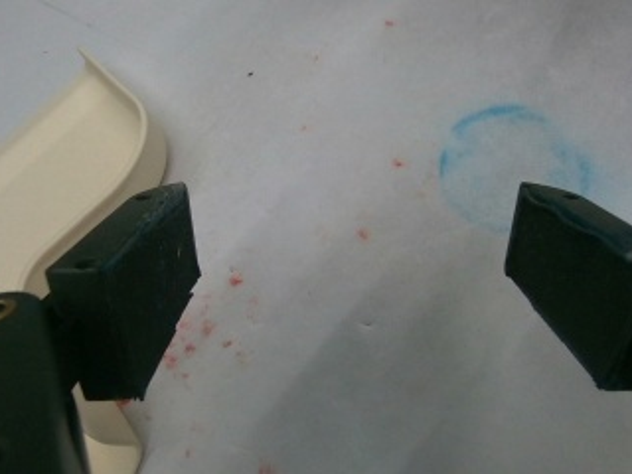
Input: distance from camera to the spot at <350, 453> (centimeters)? Tell me briefly.
Output: It's 11.5 cm away.
Input: what's the real distance the spot at <166, 313> to the spot at <131, 336>
Use centimeters. Tell me briefly.
Output: My estimate is 1.5 cm.
Input: Estimate how far from the lens the spot at <166, 313> is. Use centimeters. Tell me briefly.
Output: The spot at <166, 313> sits about 9.0 cm away.
Input: Compute the norm of the vector from the spot at <70, 200> to the spot at <350, 453>. Use centimeters. Tell me briefly.
Output: Somewhere around 15.2 cm.
Input: Report the point-to-point distance between the spot at <569, 172> and the spot at <433, 97>. Use centimeters. Tell me briefly.
Output: I get 5.5 cm.
